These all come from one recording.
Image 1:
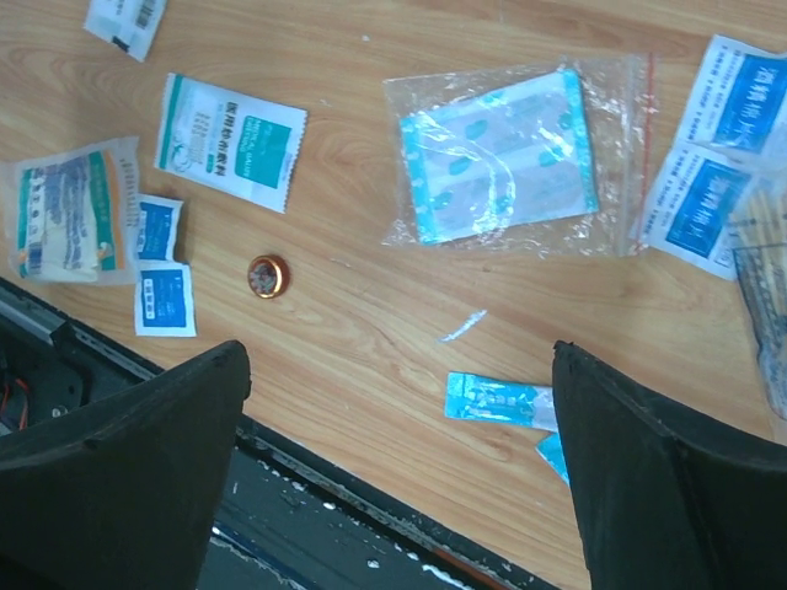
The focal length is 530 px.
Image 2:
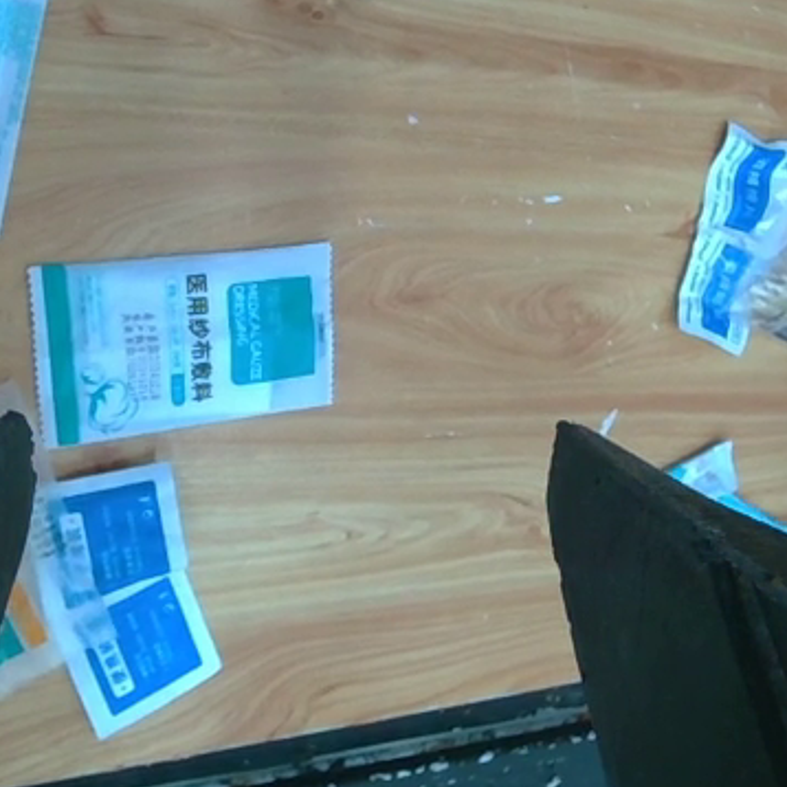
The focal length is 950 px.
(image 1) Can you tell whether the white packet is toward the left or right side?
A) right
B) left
B

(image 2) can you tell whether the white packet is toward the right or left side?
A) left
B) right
A

